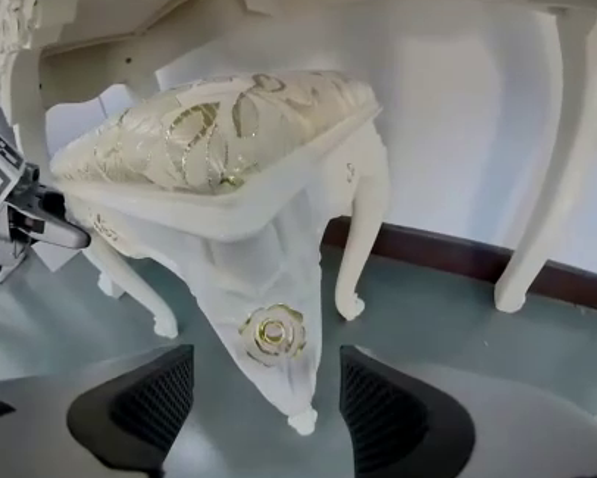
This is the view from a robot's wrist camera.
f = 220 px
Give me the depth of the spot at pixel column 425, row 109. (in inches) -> Approx. 13.8 in.
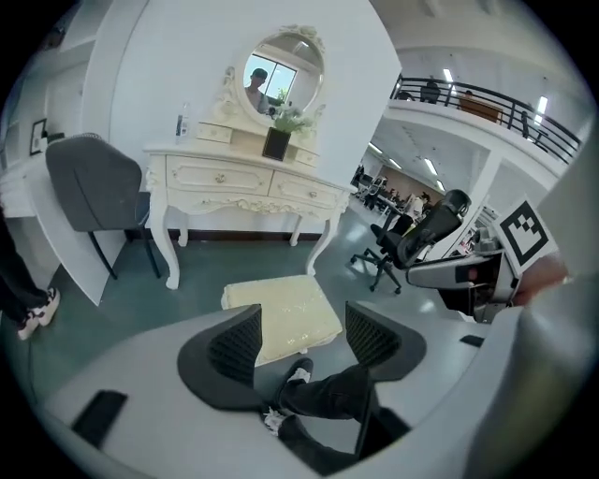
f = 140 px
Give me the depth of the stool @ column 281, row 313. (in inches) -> Approx. 15.8 in.
